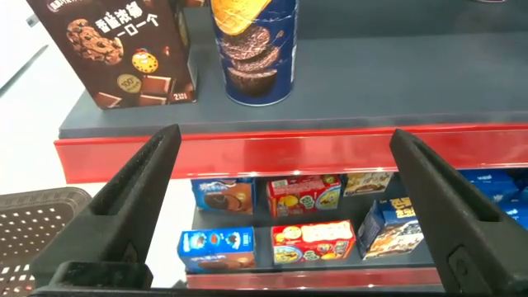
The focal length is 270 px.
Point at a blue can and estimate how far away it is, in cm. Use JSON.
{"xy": [256, 23], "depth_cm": 15.7}
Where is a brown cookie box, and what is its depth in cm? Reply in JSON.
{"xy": [120, 37], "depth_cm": 16.4}
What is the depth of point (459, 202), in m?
0.08
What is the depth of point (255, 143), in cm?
19.4
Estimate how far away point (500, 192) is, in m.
0.46
